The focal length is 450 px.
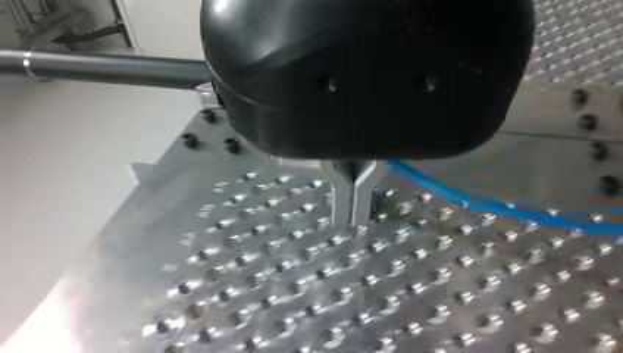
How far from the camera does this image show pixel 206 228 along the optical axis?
235 millimetres

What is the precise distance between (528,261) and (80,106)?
5.893ft

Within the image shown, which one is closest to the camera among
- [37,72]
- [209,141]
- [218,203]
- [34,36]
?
[218,203]

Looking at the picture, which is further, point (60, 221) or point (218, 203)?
point (60, 221)

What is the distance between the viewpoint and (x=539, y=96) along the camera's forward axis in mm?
304

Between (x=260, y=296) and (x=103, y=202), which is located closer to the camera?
(x=260, y=296)

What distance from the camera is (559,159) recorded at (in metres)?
0.255

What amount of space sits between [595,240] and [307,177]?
0.483 ft

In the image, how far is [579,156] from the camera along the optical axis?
0.256m

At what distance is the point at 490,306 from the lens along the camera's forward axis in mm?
188

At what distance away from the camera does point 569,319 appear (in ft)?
0.595

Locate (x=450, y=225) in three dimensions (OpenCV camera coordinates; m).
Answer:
(0.067, 0.020, 0.223)

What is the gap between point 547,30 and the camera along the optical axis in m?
0.375

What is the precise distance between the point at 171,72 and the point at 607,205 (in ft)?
1.229

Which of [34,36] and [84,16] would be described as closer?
[34,36]

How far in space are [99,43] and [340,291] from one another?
2.145 metres

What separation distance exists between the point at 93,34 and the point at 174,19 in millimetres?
536

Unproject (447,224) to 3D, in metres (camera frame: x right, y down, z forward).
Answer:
(0.066, 0.019, 0.224)

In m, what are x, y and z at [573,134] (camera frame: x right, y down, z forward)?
(0.156, -0.031, 0.271)

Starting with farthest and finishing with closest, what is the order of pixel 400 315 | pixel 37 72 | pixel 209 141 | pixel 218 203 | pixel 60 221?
pixel 60 221 → pixel 37 72 → pixel 209 141 → pixel 218 203 → pixel 400 315

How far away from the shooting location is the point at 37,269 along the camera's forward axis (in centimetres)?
114.1

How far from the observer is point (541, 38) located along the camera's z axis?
1.196 feet

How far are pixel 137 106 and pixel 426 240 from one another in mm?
1625
